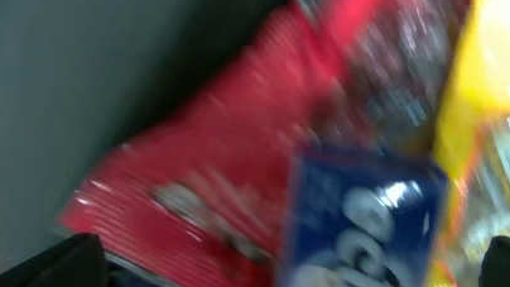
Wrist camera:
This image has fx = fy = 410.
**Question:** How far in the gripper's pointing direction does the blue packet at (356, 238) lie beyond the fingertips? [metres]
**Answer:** 0.010 m

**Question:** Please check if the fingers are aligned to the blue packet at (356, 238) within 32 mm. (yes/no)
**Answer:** Yes

